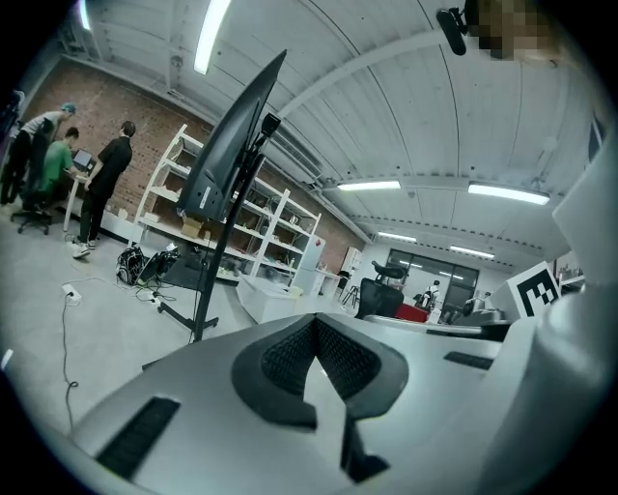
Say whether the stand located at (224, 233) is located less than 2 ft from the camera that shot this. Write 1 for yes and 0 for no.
0
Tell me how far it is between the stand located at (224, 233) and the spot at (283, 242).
Approx. 9.0 ft
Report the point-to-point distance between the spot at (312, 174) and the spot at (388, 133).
Approx. 5.4 ft
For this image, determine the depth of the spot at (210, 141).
Approx. 0.9 ft
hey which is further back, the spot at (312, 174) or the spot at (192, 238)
The spot at (312, 174)
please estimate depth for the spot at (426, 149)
Approx. 4.9 ft
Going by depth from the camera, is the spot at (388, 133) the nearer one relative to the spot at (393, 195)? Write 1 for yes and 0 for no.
1
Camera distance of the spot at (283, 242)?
Approx. 11.5 ft
